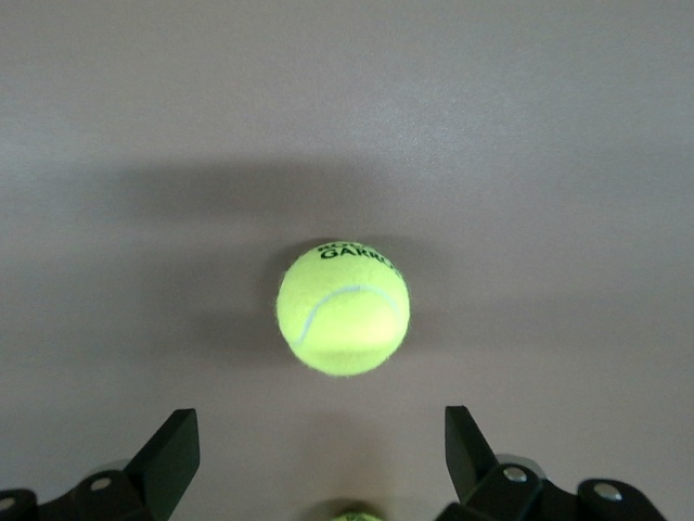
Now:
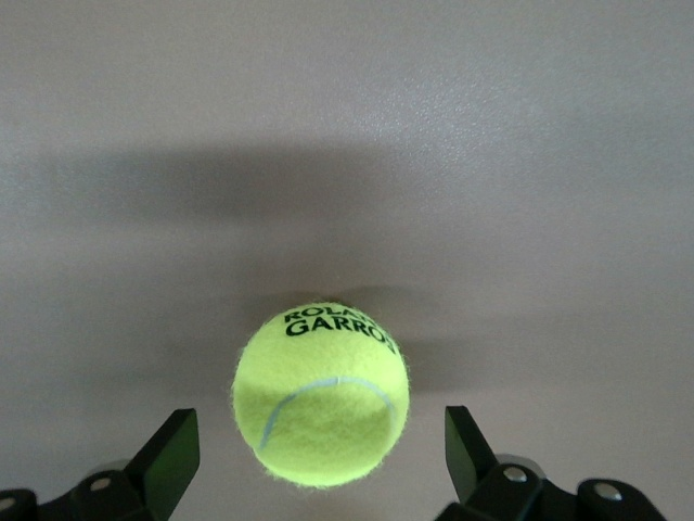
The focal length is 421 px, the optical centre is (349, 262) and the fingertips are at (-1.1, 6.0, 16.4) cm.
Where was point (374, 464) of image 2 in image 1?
[383, 358]
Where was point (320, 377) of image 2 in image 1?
[347, 284]
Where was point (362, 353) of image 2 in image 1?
[377, 271]
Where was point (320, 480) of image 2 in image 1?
[343, 367]
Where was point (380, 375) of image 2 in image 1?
[389, 288]
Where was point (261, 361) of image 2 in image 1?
[303, 276]
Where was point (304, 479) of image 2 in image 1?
[330, 366]
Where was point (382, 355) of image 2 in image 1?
[391, 276]
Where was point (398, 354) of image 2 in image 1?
[401, 278]
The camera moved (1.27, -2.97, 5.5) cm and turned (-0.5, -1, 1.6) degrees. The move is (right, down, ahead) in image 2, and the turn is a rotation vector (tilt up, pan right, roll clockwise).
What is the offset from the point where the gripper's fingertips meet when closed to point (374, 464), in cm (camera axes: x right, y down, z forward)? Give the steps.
In image 1: (383, 358)
Lens distortion: small
Without the rotation = (383, 358) rotated by (0.5, 1, -1.6) degrees = (393, 353)
Shift in y = 353 - 464 = -111 px
Pixels from centre = 353 - 262 = 91 px
Depth = (focal length · move down - pixels from centre · move ahead) / shift = (421 · (-2.97) - 91 · 5.5) / (-111) = (-1250.37 - 500.5) / (-111) = -1750.87 / (-111) = 15.8 cm
Right of the camera = (x - centre x) · depth / focal length = (374 - 349) · 15.8 / 421 = 0.9 cm
Down from the camera = (y - centre y) · depth / focal length = (464 - 262) · 15.8 / 421 = 7.6 cm
From the fingertips = (right, down, depth) - fingertips = (0.9, 7.6, 15.8) - (-1.1, 6.0, 16.4) = (2.0, 1.6, -0.6) cm
Between the fingers? maybe
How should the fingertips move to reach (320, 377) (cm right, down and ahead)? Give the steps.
In image 1: (347, 284)
Lens distortion: small
Without the rotation = (347, 284) rotated by (0.5, 1, -1.6) degrees = (355, 280)
Shift in y = 280 - 377 = -97 px
Pixels from centre = 280 - 262 = 18 px
Depth = (focal length · move down - pixels from centre · move ahead) / shift = (421 · (-2.97) - 18 · 5.5) / (-97) = (-1250.37 - 99) / (-97) = -1349.37 / (-97) = 13.9 cm
Right of the camera = (x - centre x) · depth / focal length = (320 - 349) · 13.9 / 421 = -1.0 cm
Down from the camera = (y - centre y) · depth / focal length = (377 - 262) · 13.9 / 421 = 3.8 cm
From the fingertips = (right, down, depth) - fingertips = (-1.0, 3.8, 13.9) - (-1.1, 6.0, 16.4) = (0.1, -2.2, -2.5) cm
Between the fingers? no
